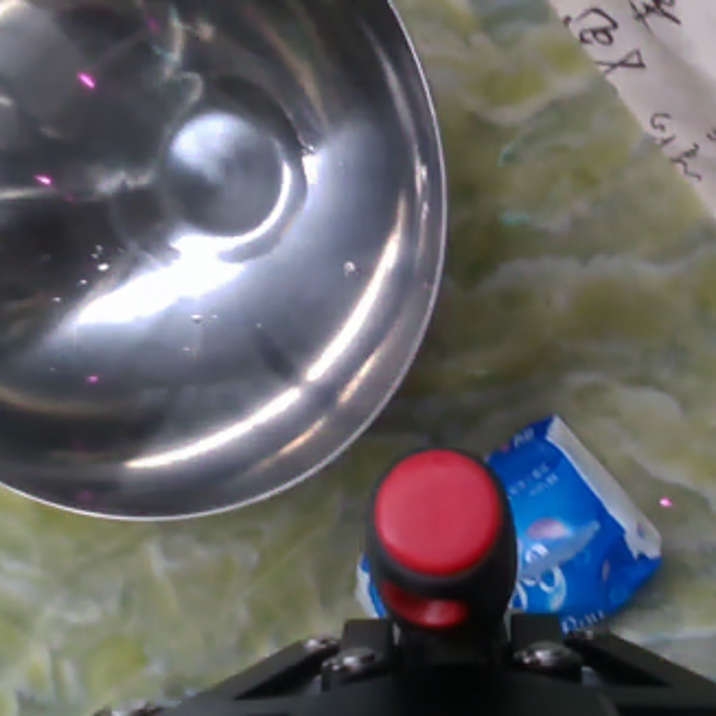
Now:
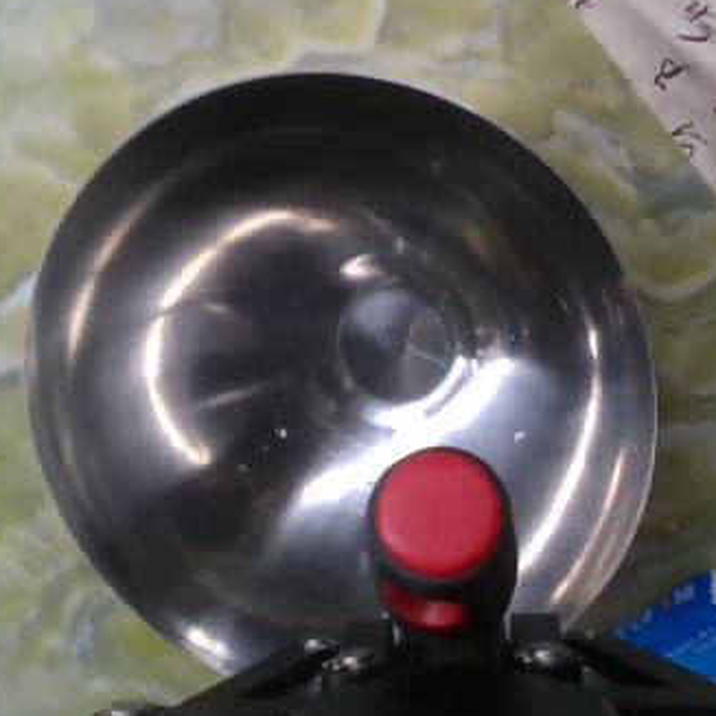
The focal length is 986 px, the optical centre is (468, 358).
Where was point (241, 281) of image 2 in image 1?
[31, 72]
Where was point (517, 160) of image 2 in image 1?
out of view
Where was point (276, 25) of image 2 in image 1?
out of view
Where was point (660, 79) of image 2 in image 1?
out of view
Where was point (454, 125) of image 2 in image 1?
out of view
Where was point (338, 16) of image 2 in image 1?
out of view
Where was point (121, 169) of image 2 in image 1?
out of view
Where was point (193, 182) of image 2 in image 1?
out of view
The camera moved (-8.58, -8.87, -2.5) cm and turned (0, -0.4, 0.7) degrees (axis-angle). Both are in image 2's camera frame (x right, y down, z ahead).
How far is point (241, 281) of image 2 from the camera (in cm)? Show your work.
Same point in image 1: (31, 72)
Lens distortion: small
Without the rotation = (31, 72) rotated by (0, 0.4, -0.7) degrees = (36, 78)
Disparity in x = 36 - 241 = -205 px
Pixels from centre = 36 - 468 = -432 px
Depth = (focal length * move right - pixels from centre * move ahead) / disparity = (986 * (-8.58) - (-432) * (-2.5)) / (-205) = (-8459.88 - 1080) / (-205) = -9539.88 / (-205) = 46.5 cm
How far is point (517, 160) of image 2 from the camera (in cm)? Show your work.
Same point in image 1: out of view, so can't triangulate
Depth by eye: about 40.0 cm
